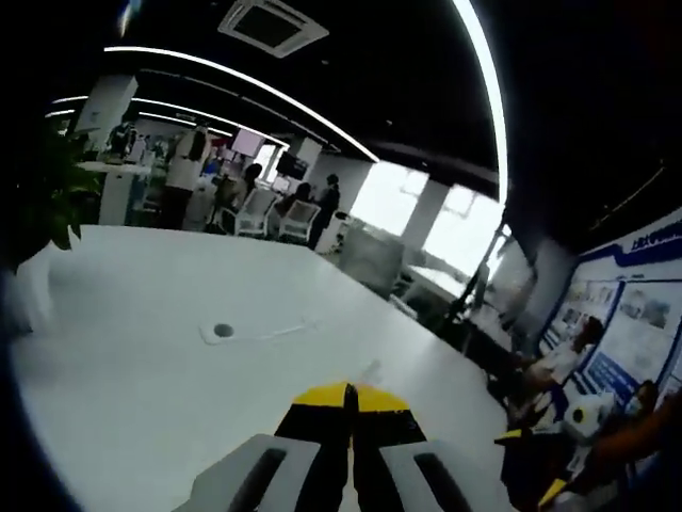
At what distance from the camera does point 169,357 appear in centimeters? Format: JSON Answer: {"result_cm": 24.9}
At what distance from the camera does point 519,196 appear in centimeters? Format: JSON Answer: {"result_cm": 64.6}
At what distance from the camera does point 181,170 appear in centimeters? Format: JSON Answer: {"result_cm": 156.0}
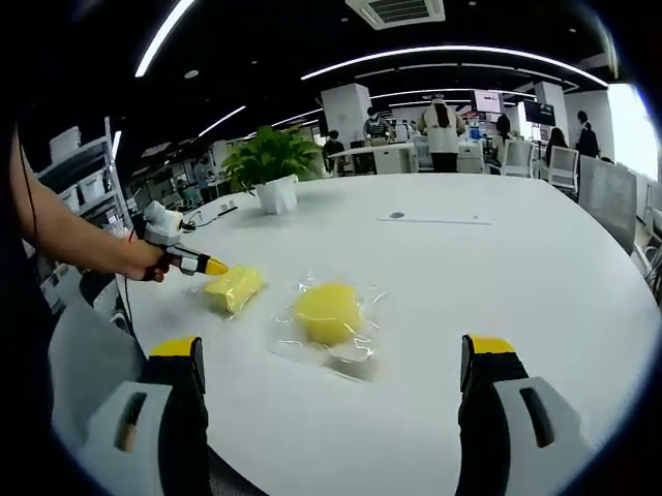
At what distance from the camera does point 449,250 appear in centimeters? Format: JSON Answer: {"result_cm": 36.7}
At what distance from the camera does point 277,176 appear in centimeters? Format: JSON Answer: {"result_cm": 73.1}
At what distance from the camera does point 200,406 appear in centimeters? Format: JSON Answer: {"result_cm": 5.2}
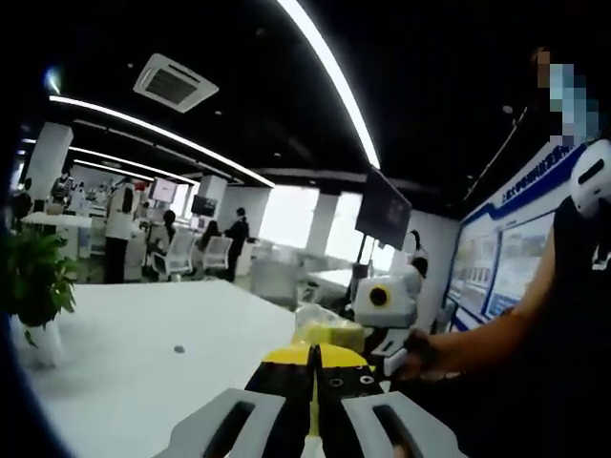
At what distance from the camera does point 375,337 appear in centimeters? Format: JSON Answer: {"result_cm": 23.3}
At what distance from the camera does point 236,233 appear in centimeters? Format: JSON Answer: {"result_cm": 359.4}
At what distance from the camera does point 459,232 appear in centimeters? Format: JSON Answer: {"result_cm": 378.5}
